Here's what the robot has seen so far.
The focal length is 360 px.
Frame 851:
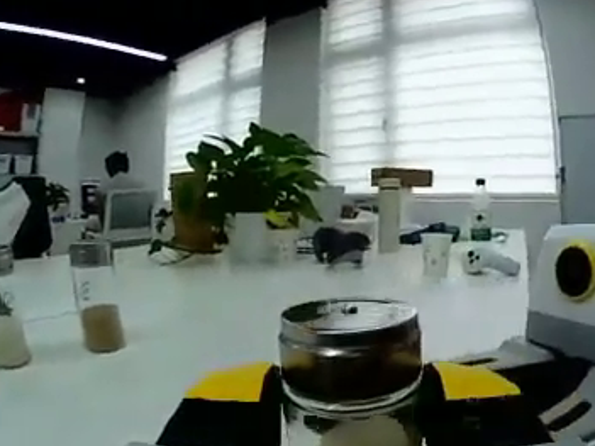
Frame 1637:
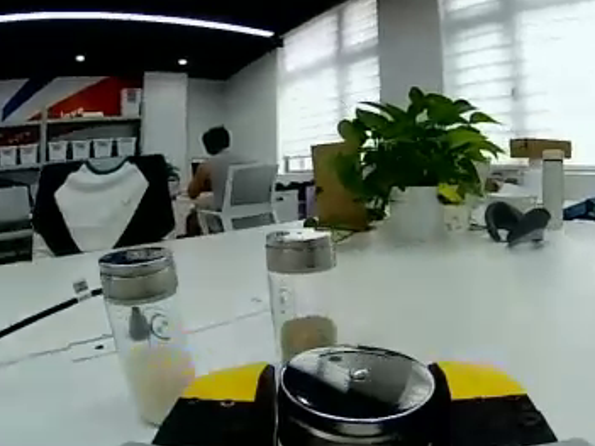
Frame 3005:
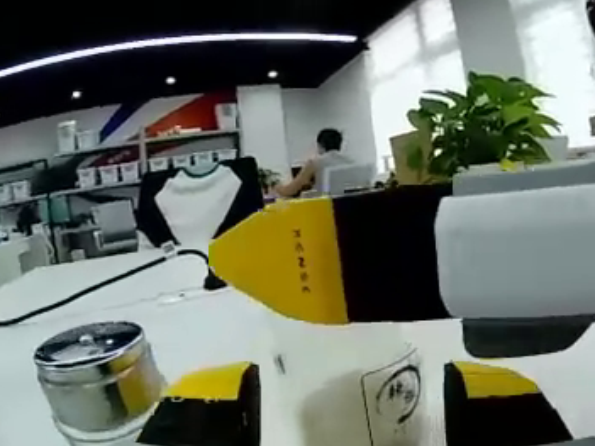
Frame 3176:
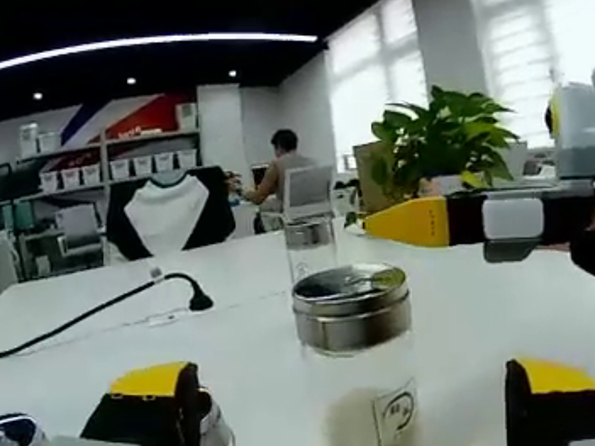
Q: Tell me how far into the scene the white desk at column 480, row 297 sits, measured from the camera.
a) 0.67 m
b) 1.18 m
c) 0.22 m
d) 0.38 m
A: d
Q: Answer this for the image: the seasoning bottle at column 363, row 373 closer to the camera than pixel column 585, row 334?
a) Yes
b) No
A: a
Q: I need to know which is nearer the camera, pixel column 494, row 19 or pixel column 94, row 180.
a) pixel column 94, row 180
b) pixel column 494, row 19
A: b
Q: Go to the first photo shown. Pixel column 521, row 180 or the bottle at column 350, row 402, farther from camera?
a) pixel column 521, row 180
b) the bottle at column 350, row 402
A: a
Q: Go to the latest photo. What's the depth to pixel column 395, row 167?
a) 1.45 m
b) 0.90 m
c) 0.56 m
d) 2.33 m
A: b
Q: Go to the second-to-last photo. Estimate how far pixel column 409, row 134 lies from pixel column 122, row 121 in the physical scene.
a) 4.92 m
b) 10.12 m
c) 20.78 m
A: a
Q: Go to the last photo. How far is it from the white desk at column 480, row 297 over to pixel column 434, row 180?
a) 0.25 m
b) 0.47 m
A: b
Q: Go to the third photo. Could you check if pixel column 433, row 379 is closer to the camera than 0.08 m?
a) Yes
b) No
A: b
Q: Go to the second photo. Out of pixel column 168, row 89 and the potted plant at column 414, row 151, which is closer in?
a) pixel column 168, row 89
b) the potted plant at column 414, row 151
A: b
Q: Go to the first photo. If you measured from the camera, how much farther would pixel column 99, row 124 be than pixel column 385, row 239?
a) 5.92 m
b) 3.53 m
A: b
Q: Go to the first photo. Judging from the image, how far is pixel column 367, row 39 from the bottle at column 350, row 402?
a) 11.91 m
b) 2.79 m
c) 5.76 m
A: b
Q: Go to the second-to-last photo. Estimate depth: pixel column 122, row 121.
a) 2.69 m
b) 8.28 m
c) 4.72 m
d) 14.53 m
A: c
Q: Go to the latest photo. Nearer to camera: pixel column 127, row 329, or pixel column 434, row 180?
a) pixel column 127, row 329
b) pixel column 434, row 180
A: a
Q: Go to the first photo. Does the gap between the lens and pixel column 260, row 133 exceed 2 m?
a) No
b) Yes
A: a
